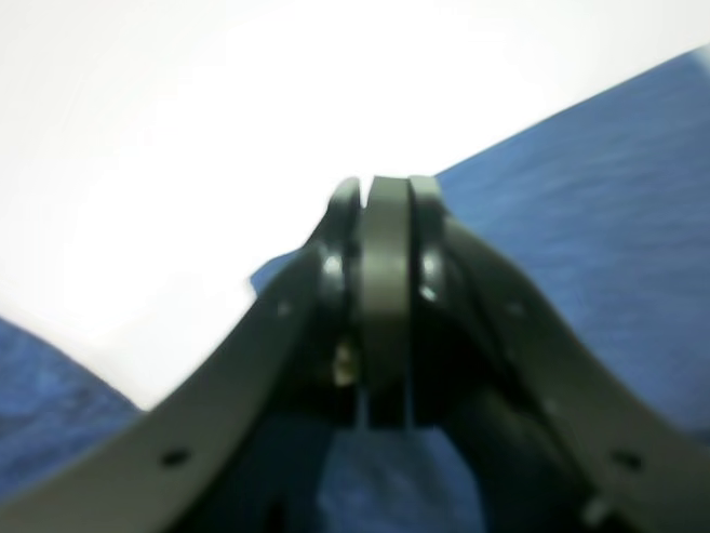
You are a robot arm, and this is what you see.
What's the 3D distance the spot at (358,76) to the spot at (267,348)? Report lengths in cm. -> 12.7
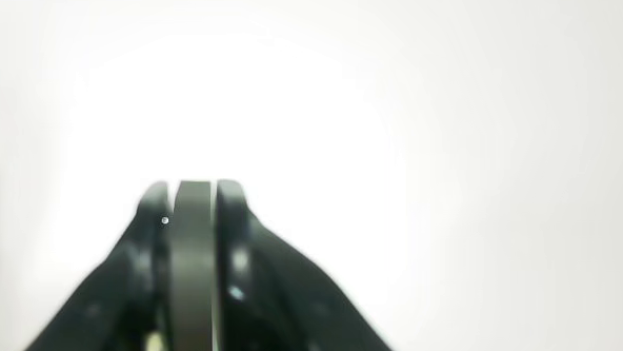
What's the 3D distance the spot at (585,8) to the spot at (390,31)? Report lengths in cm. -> 8.3
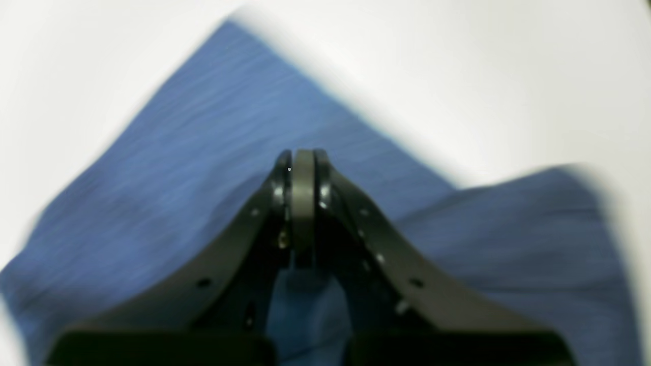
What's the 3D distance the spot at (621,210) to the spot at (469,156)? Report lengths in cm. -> 9.2
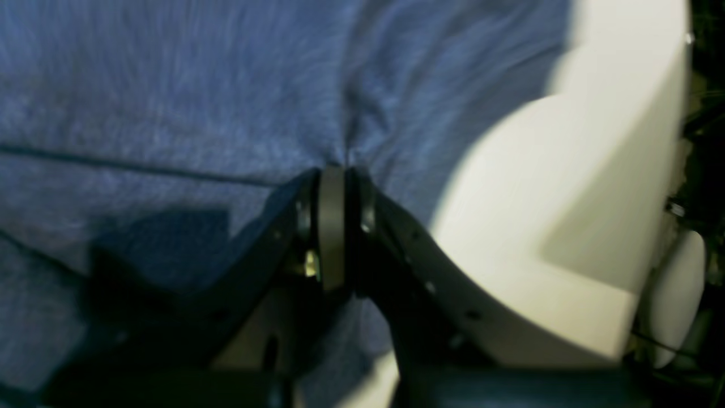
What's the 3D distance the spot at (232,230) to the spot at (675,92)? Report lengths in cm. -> 41.7
